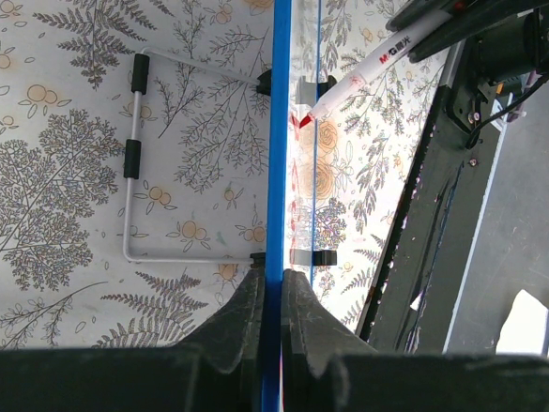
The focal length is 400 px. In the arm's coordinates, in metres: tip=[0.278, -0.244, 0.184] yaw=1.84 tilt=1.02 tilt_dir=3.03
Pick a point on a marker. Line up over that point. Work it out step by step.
Marker: at (405, 39)
Spot straight below the gripper: (159, 262)
Error right in the image ≈ 0.053 m
Error up in the image ≈ 0.099 m
Image right, in the arm's axes = (cos(yaw), sin(yaw)) = (cos(1.84), sin(1.84)) = (-0.266, 0.964)
Image up, in the arm's axes = (-sin(yaw), cos(yaw)) = (-0.964, -0.266)
Move = error right · image right + error up · image up = 0.053 · (-0.266, 0.964) + 0.099 · (-0.964, -0.266) = (-0.110, 0.025) m
Goal = tip + move = (0.278, -0.244) + (-0.110, 0.025) = (0.168, -0.219) m
Length of the move = √((-0.110)² + 0.025²) = 0.113 m
Already lined up (within 0.02 m)? 0.113 ≥ 0.02, so no
